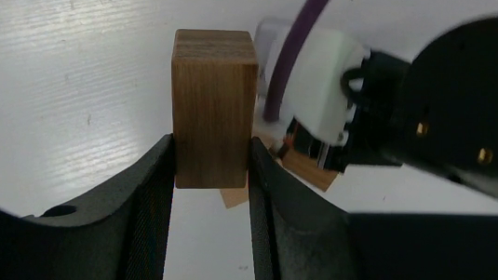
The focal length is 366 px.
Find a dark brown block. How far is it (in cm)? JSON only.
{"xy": [213, 105], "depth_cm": 13.1}
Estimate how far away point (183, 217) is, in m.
0.348
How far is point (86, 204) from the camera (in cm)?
7.9
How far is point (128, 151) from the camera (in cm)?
32.7
